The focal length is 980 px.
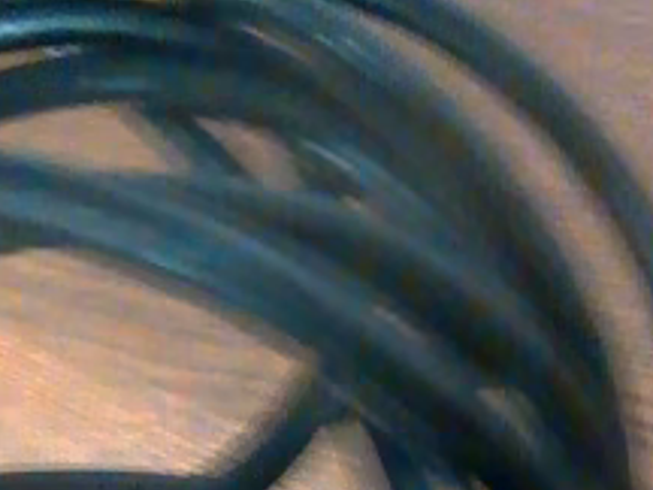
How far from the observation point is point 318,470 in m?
0.251

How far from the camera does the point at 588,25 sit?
0.273 m

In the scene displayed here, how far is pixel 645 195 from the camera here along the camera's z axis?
0.789 ft

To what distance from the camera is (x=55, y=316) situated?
321mm

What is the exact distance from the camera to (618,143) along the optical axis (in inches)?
9.96

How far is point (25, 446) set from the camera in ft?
0.988

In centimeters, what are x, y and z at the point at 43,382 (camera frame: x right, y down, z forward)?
(-9.2, 4.5, 31.0)

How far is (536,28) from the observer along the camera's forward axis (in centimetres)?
27.9

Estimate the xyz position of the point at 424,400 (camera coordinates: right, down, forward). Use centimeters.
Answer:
(0.8, 1.3, 8.1)

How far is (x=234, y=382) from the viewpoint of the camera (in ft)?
0.899

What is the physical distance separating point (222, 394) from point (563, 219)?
100 mm

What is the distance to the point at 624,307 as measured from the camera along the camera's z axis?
0.233 m

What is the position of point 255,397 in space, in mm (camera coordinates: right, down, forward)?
(-20, 42, 269)
